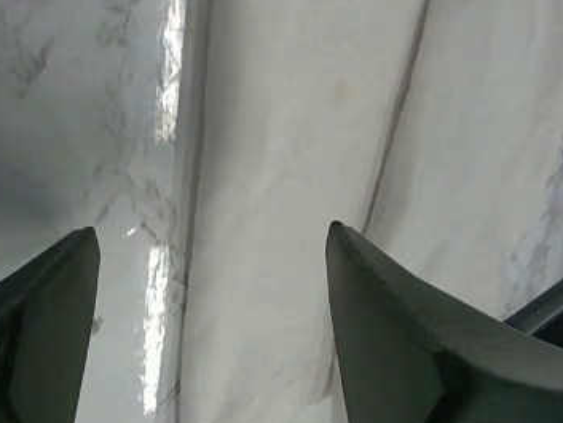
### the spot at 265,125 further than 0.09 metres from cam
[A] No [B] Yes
B

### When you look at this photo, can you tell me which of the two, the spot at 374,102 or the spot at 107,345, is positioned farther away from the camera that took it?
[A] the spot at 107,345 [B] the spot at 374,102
B

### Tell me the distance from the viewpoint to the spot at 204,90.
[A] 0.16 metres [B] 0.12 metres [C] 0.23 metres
A

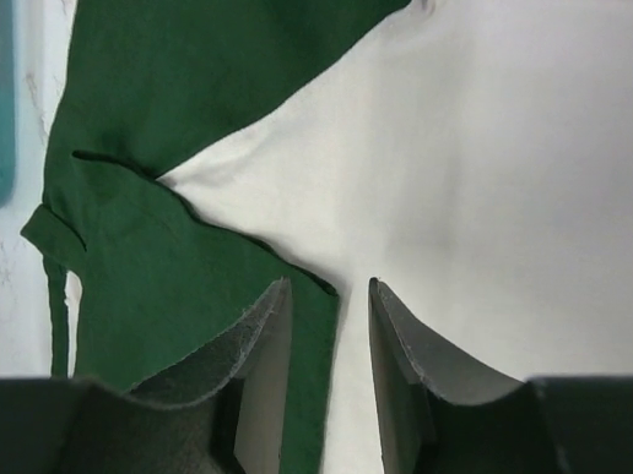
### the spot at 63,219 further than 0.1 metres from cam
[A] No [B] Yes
B

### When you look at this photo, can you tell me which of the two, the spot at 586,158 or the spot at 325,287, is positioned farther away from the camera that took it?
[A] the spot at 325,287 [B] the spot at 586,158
A

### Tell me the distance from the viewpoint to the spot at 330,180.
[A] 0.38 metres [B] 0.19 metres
B

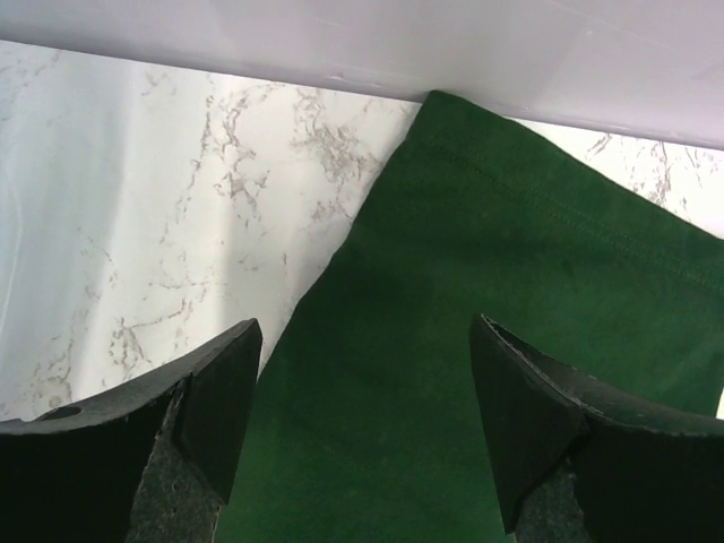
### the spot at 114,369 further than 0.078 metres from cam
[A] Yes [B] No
A

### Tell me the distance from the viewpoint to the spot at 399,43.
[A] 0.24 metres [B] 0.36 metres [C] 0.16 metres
C

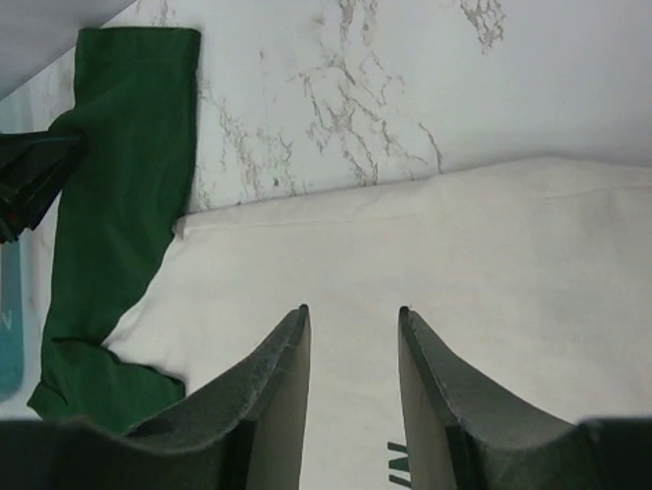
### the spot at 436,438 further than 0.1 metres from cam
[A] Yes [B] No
B

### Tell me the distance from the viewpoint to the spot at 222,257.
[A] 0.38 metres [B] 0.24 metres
A

